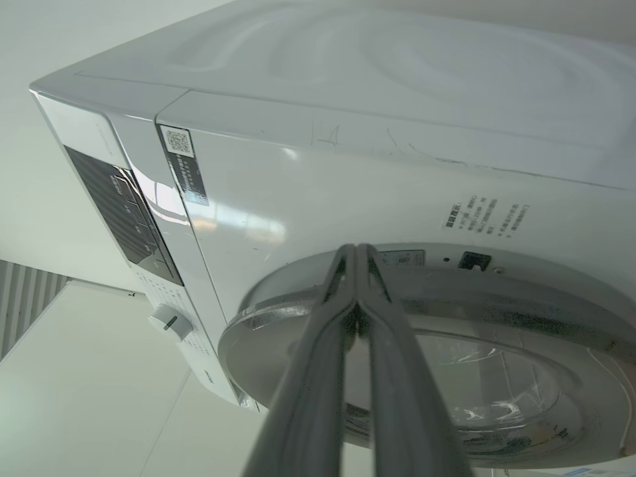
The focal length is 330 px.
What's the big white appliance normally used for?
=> Washing clothes
Between the control knob located at (169, 323) and point (423, 183), how far is it?
=> about 36.7 centimeters
how far away is the control knob located at (169, 323) from the camera in this shot
=> about 42.7 centimeters
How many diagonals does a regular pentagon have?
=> A regular pentagon has five diagonals.
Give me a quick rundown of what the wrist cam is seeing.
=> A white front-loading washing machine fills most of the view, tilted because of the camera angle. Its round door is on the front, with a dark display and a knob on the control panel, plus a QR code sticker. The gripper fingers reach in from the bottom, in front of the door.
Checking: how far is point (387, 66) from my camera right now?
=> about 29.4 centimeters
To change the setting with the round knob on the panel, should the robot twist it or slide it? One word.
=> Twist
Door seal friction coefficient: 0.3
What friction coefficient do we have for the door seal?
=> The door seal's friction coefficient is 0.3.
